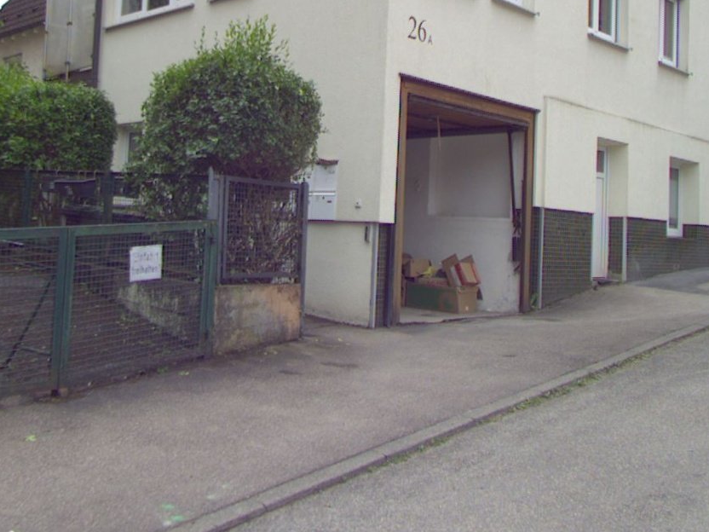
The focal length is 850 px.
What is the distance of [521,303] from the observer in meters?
11.4

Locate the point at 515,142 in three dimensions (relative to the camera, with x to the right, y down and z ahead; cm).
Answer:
(214, -160, 1157)

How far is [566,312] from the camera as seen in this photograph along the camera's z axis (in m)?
10.9

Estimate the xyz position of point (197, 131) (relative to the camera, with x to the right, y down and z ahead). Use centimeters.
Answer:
(-139, -113, 732)

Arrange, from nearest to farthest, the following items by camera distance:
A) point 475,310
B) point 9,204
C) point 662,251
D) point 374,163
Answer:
point 374,163 < point 9,204 < point 475,310 < point 662,251

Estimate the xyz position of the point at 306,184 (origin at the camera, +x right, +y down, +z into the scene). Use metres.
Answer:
(-0.47, -0.75, 8.06)

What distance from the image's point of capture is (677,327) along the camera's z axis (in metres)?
9.19

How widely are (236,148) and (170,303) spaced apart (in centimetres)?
147

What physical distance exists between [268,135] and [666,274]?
8.76 metres

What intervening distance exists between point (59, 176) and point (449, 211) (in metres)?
5.74

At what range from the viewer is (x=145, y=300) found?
773 centimetres

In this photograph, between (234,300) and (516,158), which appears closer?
(234,300)

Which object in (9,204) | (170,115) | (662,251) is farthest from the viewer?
(662,251)

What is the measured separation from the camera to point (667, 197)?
46.3ft

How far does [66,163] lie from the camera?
33.0 ft

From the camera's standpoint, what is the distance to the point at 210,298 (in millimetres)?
6894

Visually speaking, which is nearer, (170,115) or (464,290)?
(170,115)

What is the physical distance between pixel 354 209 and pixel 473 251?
3036 mm

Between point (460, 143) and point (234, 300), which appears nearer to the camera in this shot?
point (234, 300)

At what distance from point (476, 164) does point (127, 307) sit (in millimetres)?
5996

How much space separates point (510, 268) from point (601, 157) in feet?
9.99

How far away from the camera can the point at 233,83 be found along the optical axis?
282 inches

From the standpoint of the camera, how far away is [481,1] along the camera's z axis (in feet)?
33.2
